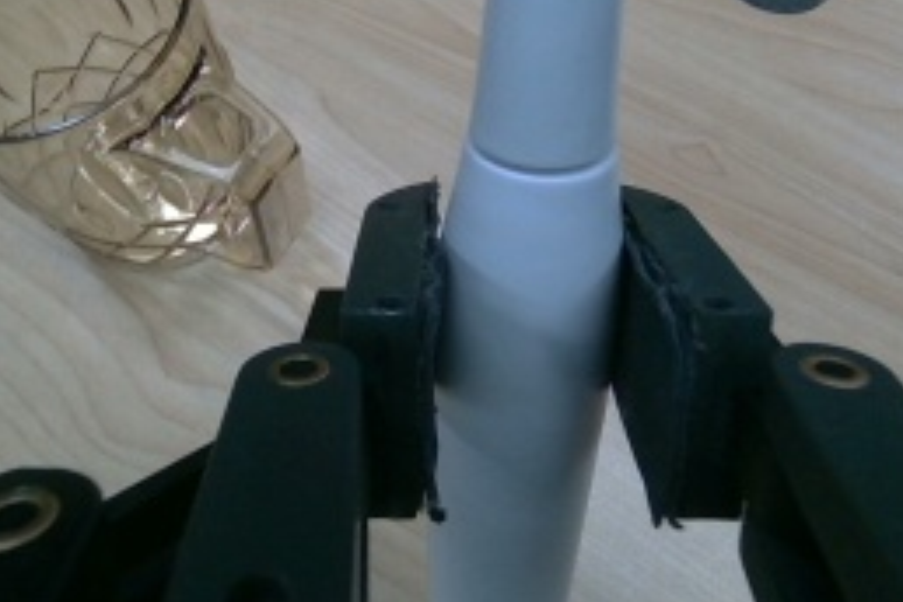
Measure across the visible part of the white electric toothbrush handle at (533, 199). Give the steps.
True span ≈ 1.9 cm
Edges: (453, 196), (618, 203)
Span in pixels = √((618 − 453)² + (203 − 196)²) = 165 px
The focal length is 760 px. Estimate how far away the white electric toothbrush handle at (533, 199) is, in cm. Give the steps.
Depth = focal length × true span ÷ span in pixels = 760 × 1.9 ÷ 165 = 8.8 cm
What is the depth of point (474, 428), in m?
0.096
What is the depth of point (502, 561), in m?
0.114
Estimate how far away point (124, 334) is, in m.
0.248
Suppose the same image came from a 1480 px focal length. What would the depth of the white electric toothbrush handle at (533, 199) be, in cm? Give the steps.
Depth = focal length × true span ÷ span in pixels = 1480 × 1.9 ÷ 165 = 17.0 cm
